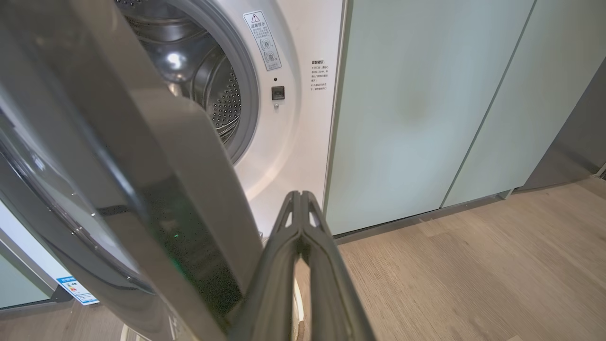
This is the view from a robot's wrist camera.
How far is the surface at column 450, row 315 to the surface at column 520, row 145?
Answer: 55.3 centimetres.
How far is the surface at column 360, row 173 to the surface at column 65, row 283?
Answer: 68.7 centimetres.
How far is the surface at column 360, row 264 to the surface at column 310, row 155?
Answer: 40.0 centimetres.
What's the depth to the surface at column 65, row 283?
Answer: 46.5 centimetres.
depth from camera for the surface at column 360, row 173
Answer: 53.8 centimetres.
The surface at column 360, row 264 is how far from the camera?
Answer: 67.0 centimetres.
